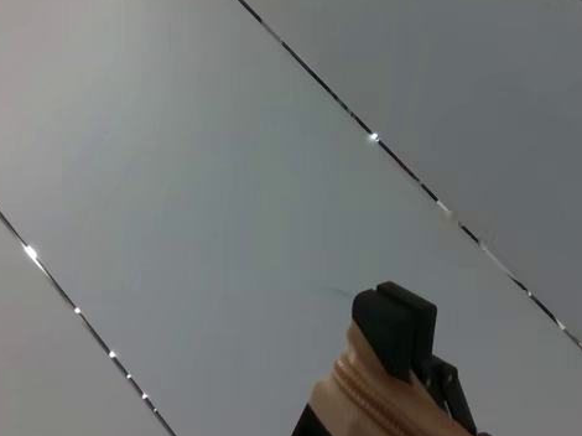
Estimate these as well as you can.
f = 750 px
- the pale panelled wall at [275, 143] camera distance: 927 millimeters
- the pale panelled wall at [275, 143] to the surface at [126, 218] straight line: 201 millimeters
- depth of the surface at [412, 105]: 891 millimeters
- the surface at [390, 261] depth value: 878 millimeters
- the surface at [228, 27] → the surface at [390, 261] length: 374 millimeters
